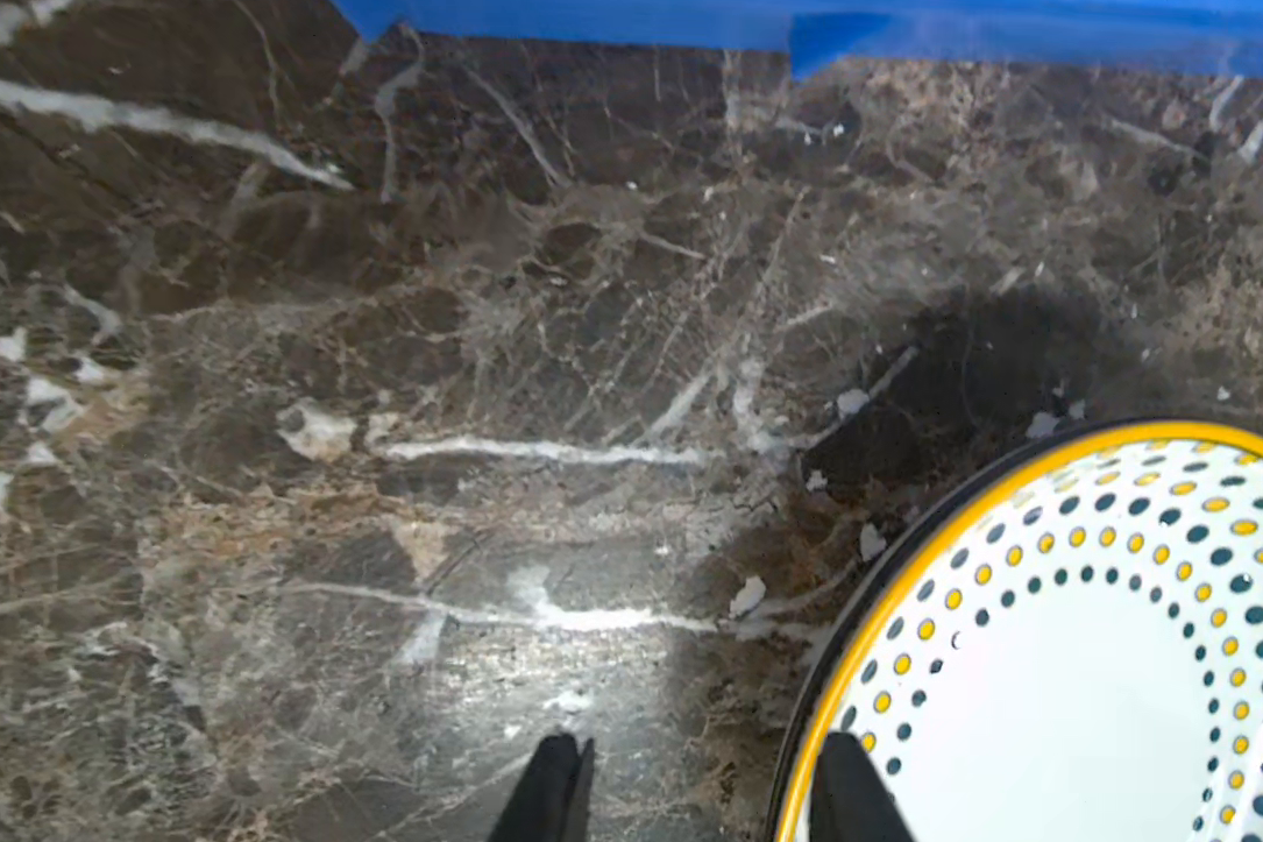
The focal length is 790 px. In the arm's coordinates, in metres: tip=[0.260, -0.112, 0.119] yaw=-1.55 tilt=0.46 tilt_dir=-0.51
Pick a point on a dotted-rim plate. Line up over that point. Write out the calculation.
Dotted-rim plate: at (1101, 727)
Spot straight below the gripper: (583, 510)
Offset right in the picture ≈ 0.151 m
Offset up in the picture ≈ -0.068 m
Picture right, in the arm's axes = (cos(yaw), sin(yaw)) = (cos(-1.55), sin(-1.55)) = (0.021, -1.000)
Picture up, in the arm's axes = (-sin(yaw), cos(yaw)) = (1.000, 0.021)
Move = offset right * picture right + offset up * picture up = 0.151 * (0.021, -1.000) + (-0.068) * (1.000, 0.021) = (-0.065, -0.152) m
New position = tip + move = (0.260, -0.112) + (-0.065, -0.152) = (0.195, -0.264) m
Length of the move = sqrt((-0.065)^2 + (-0.152)^2) = 0.165 m
Already lined up (within 0.02 m)? 0.165 >= 0.02, so no
